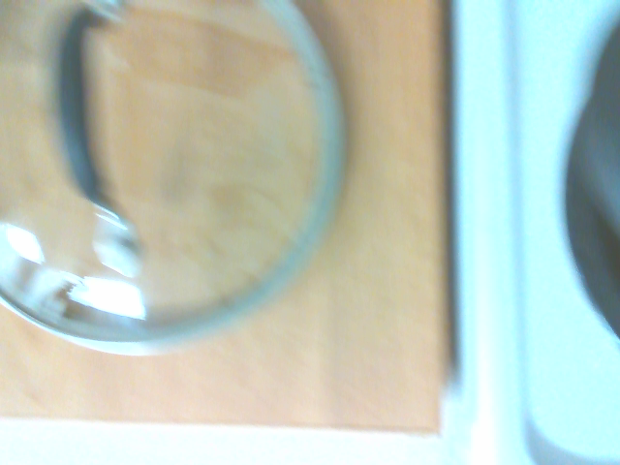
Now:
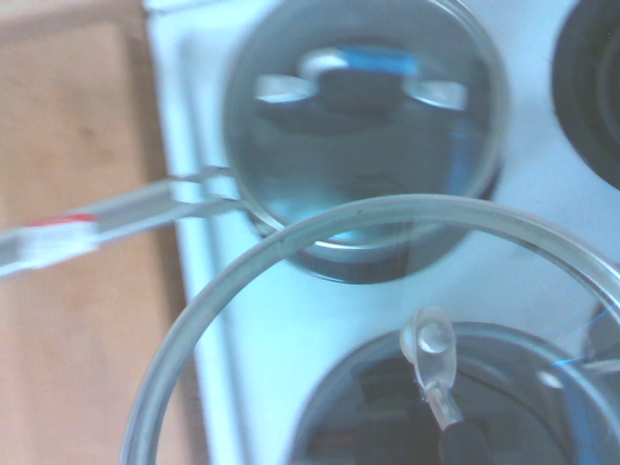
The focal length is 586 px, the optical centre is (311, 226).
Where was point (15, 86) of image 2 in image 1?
out of view
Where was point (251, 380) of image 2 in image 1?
[526, 25]
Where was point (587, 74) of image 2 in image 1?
out of view
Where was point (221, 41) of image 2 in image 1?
out of view
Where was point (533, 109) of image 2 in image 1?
out of view
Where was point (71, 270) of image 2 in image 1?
out of view
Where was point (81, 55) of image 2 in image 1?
out of view
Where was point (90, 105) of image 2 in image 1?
out of view
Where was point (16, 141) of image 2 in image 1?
out of view
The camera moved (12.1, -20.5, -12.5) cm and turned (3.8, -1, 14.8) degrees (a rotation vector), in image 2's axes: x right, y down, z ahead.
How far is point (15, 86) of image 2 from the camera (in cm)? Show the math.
Match in image 1: out of view, so can't triangulate
Estimated depth ≈ 43.3 cm
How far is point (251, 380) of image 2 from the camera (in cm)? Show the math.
Match in image 1: (526, 25)
Lens distortion: small
Corrected for the turn = (526, 25) rotated by (-3.8, 1, -14.8) degrees = (480, 18)
Shift in y = 18 - 380 = -362 px
Pixels from centre = 18 - 226 = -208 px
Depth = (focal length × move down - pixels from centre × move ahead) / shift = (586 × (-20.5) - (-208) × (-12.5)) / (-362) = (-12013 - 2600) / (-362) = -14613 / (-362) = 40.4 cm
